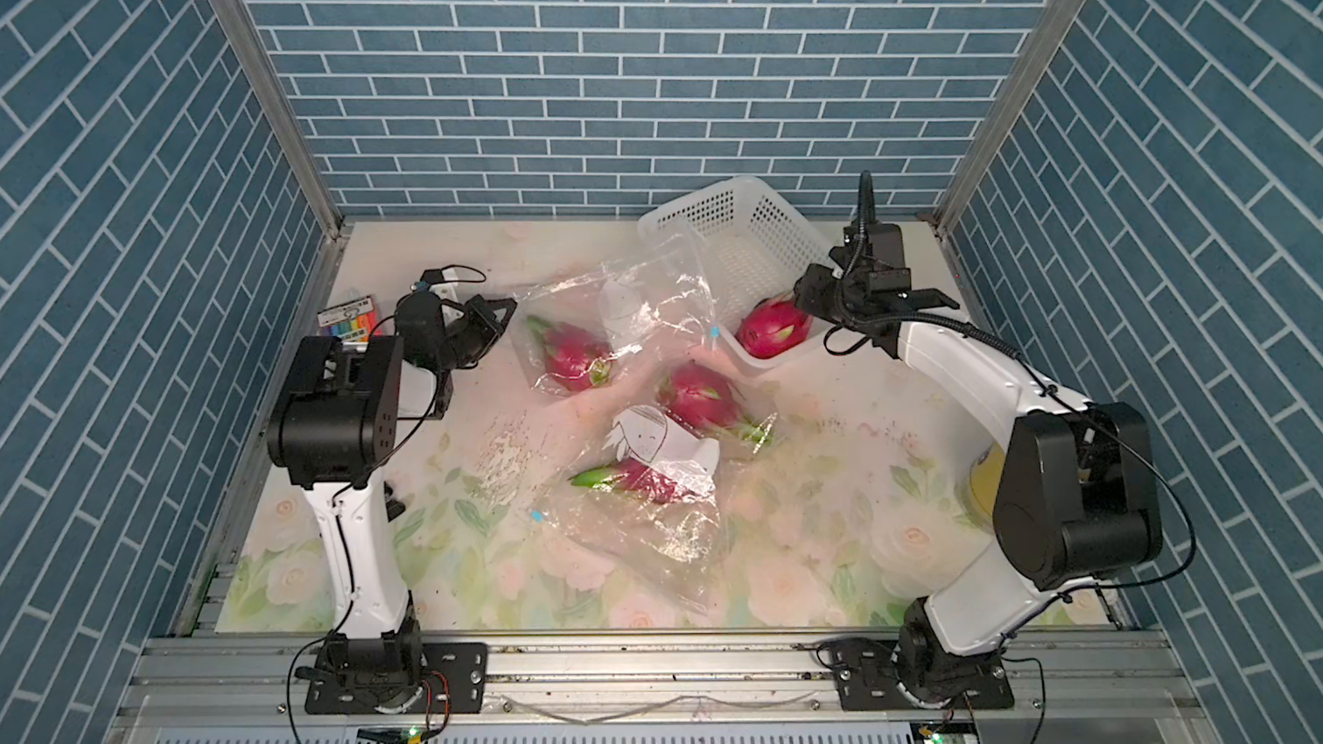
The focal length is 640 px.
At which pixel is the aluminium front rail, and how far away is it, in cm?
(751, 716), 73.4 cm
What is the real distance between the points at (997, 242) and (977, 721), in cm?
73.6
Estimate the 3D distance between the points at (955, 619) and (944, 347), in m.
0.271
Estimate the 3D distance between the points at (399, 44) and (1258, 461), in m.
1.183
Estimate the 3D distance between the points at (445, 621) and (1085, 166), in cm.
105.3
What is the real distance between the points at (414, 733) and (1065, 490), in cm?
71.5
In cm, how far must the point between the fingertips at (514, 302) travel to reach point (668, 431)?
32.8
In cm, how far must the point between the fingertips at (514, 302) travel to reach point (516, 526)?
33.5
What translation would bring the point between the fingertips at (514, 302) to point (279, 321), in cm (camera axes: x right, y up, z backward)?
-40.5, -3.5, -6.2
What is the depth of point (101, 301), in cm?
70.5
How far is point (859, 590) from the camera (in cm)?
82.4
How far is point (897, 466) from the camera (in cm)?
92.6
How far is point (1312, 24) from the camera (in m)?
0.612
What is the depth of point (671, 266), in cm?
103.2
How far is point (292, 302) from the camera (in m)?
1.136
